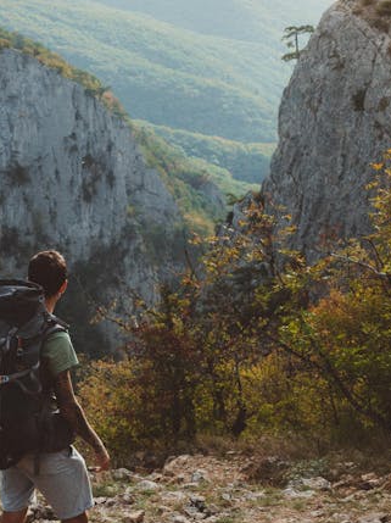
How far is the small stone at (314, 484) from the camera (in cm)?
764.6
